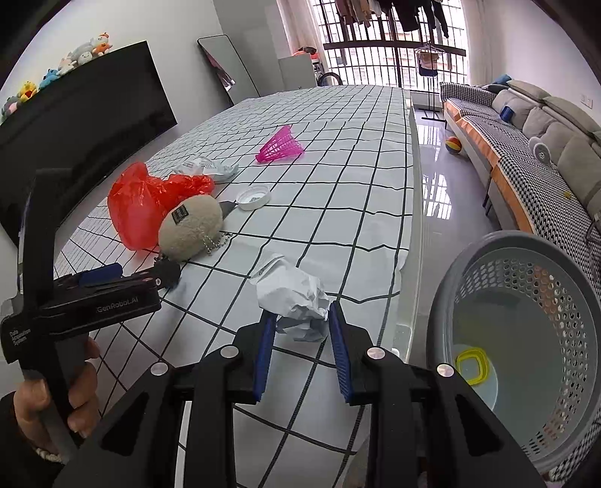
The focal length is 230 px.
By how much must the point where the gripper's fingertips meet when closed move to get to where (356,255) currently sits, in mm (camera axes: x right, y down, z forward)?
(41, -37, 45)

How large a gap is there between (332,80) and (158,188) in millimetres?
3485

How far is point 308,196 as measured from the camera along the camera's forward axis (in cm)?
24.3

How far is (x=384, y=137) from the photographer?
320 millimetres

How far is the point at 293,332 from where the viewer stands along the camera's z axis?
11.5cm

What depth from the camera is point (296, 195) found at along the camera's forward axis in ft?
0.82

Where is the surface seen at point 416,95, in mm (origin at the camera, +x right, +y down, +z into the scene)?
(1761, -2481, 2577)

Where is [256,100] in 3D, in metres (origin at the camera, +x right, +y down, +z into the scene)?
(-0.209, -0.726, 0.885)

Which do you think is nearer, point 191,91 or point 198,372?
point 198,372

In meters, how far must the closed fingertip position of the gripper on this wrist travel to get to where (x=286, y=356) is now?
0.03

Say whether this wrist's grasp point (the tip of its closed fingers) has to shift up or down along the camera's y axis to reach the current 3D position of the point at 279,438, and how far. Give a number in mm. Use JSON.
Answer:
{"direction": "down", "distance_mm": 66}

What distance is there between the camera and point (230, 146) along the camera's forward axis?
17.29 inches

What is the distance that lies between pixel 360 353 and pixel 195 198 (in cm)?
20.8

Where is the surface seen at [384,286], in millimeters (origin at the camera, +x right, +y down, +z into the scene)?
(54, 20, 143)

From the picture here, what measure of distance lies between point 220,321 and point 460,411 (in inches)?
6.31

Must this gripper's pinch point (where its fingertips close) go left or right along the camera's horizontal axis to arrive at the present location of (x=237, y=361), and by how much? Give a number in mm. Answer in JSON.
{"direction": "left", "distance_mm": 23}

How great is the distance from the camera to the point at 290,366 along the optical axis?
0.13 m

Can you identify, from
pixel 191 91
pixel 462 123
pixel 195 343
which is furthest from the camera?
pixel 191 91

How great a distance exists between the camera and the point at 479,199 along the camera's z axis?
1.22 meters

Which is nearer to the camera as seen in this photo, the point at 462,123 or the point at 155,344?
the point at 155,344

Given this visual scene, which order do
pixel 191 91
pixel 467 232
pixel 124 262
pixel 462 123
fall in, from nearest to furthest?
pixel 124 262, pixel 467 232, pixel 462 123, pixel 191 91

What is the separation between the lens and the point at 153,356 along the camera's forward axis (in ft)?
0.49

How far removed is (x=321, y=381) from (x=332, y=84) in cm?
362.9

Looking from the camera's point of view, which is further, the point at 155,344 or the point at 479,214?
the point at 479,214

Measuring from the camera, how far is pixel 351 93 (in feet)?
2.09

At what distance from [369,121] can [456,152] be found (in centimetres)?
192.2

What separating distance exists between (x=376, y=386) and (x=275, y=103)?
908 millimetres
